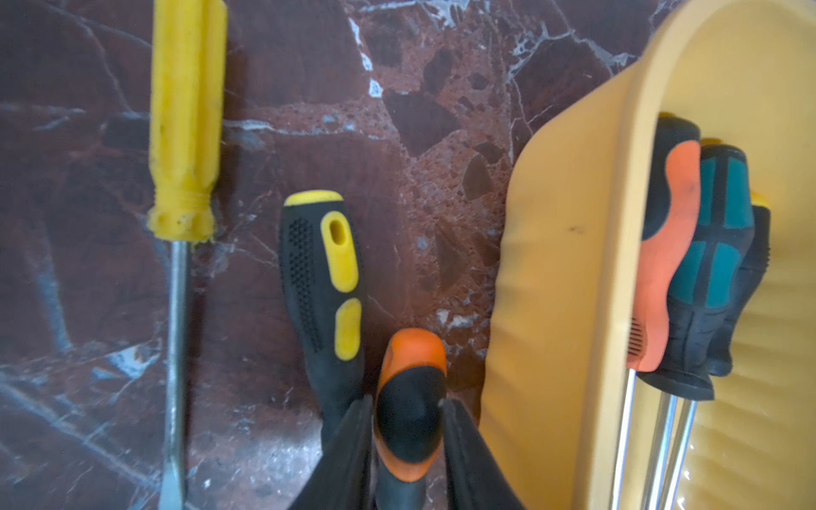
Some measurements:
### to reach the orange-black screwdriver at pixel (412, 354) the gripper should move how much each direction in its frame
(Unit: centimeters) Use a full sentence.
From the current fingertip position, the orange-black screwdriver at pixel (412, 354) is reached by moving 0.2 centimeters right, 1.5 centimeters up and 1.0 centimeters forward.

